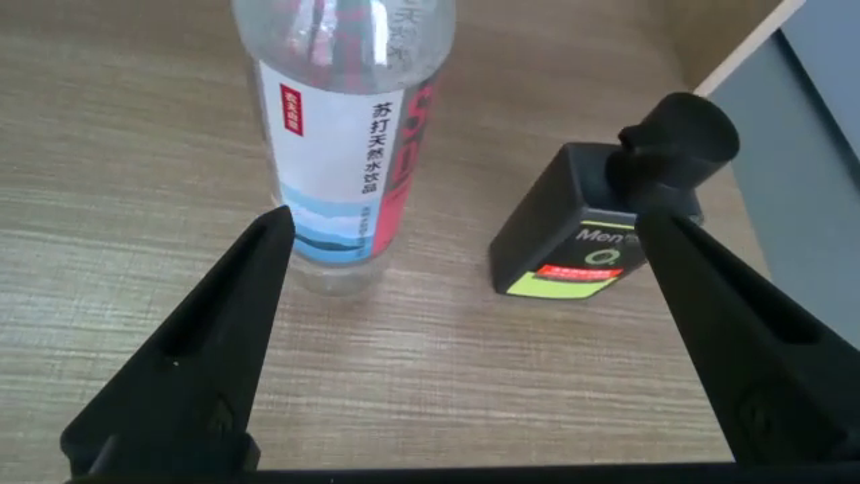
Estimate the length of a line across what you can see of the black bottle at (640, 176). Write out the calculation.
Physical size ≈ 13.1 cm
Edge pixels: (494, 285), (725, 114)
Size in pixels = sqrt((725 - 494)^2 + (285 - 114)^2) = 287 px
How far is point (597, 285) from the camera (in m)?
0.23
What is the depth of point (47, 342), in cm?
18.7
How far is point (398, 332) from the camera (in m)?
0.22
